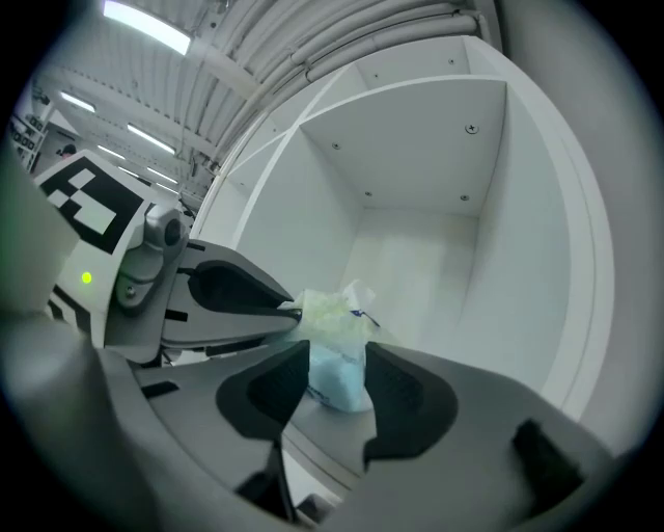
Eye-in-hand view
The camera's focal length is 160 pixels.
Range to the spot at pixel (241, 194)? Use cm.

About 50.1 cm.

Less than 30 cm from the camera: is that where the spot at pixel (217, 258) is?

yes

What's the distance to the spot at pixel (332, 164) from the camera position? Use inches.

The spot at pixel (332, 164) sits about 10.1 in away.

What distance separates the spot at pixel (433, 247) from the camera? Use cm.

27.0 cm or so.

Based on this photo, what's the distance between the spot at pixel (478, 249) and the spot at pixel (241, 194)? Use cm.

I'd say 70.2 cm.

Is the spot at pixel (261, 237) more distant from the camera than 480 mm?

no

